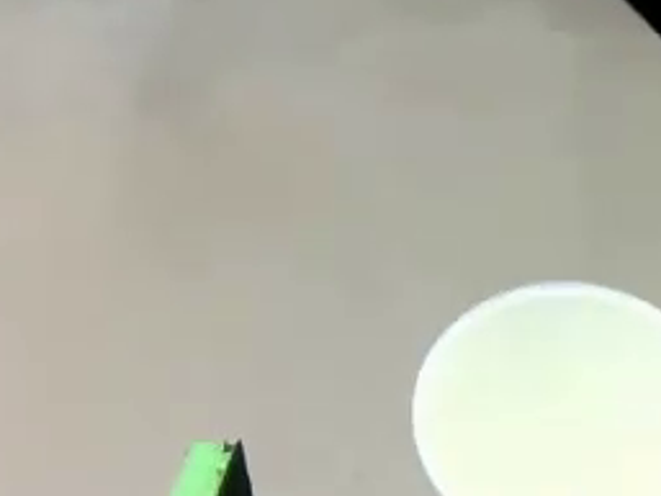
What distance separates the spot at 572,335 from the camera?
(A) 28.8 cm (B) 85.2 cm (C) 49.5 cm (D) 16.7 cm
(A) 28.8 cm
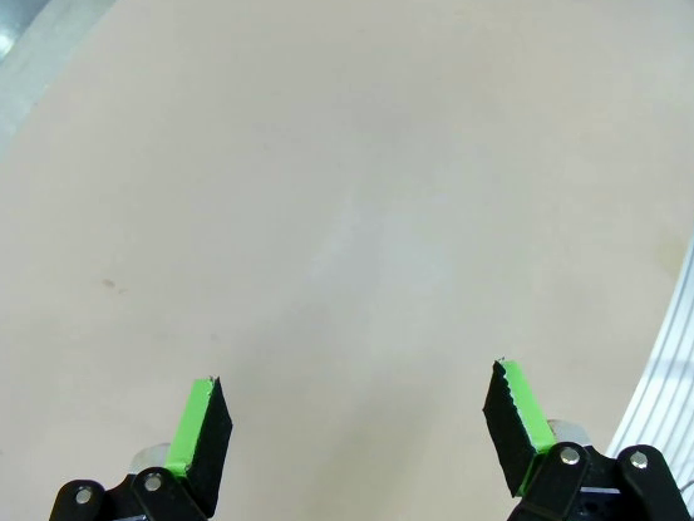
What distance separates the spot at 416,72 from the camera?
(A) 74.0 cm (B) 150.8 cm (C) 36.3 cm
(C) 36.3 cm
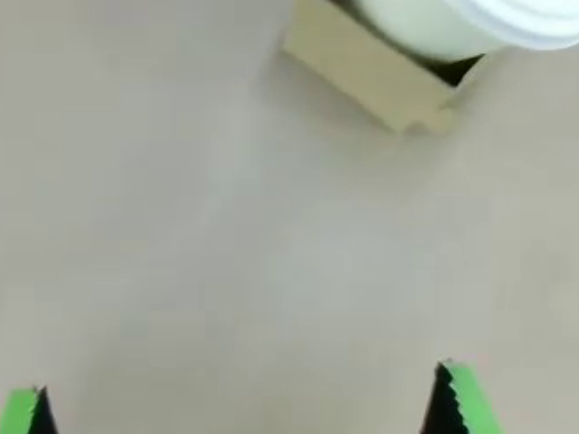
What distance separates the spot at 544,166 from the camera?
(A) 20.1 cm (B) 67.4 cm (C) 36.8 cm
(C) 36.8 cm
